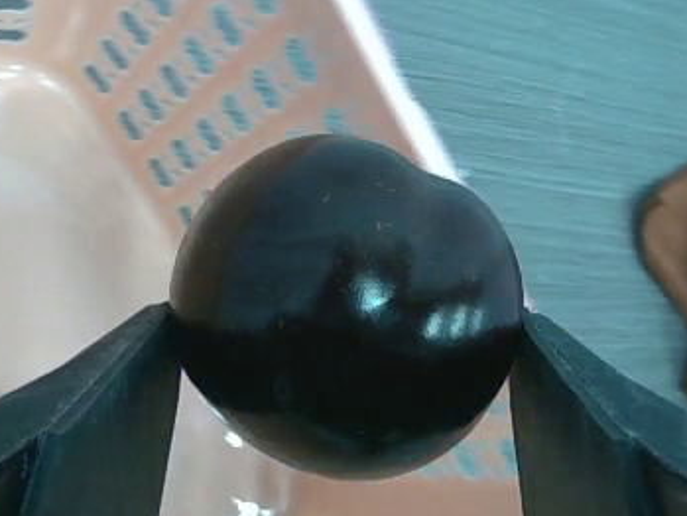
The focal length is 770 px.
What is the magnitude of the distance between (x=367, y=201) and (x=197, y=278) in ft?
0.097

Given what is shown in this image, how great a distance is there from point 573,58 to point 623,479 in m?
0.435

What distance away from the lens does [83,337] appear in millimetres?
309

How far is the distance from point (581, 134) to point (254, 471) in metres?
0.283

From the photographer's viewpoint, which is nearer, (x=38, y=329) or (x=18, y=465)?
(x=18, y=465)

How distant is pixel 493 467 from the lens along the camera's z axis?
0.786ft

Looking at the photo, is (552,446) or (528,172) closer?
(552,446)

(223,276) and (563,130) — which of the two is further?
(563,130)

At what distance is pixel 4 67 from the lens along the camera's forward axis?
0.302m

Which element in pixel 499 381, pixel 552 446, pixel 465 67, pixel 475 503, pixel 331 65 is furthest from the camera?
pixel 465 67

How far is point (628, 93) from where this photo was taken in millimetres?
496

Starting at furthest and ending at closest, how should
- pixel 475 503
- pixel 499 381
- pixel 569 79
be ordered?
pixel 569 79
pixel 475 503
pixel 499 381

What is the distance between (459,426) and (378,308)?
27 millimetres

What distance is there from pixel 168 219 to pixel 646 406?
0.253 metres

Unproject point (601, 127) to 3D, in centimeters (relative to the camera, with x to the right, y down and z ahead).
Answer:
(16.1, -8.2, 47.9)

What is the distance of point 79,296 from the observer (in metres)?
0.310

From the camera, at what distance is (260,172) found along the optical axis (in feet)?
0.415

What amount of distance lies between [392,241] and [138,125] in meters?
0.205

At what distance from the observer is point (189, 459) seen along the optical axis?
32.1 centimetres

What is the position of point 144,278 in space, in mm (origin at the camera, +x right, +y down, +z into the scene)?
(-83, 8, 323)

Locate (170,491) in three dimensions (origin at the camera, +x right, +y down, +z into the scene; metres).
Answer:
(-0.070, 0.095, 0.316)

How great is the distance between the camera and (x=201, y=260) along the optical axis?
0.405ft

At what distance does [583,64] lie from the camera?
47.9 cm
